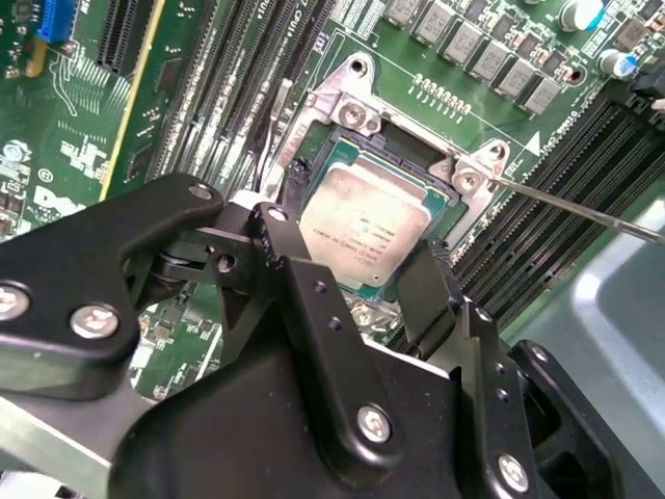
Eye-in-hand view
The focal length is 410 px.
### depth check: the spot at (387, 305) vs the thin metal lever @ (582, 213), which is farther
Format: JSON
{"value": "spot at (387, 305)"}

